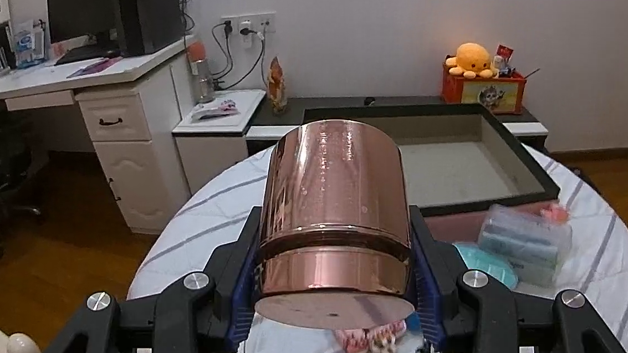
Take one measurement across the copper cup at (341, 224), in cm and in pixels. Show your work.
Actual span ≈ 3.9 cm
Opposite edges: (261, 224), (408, 224)
Span in the image = 408 − 261 = 147 px
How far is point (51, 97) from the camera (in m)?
0.990
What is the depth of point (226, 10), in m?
1.387
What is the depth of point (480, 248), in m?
0.278
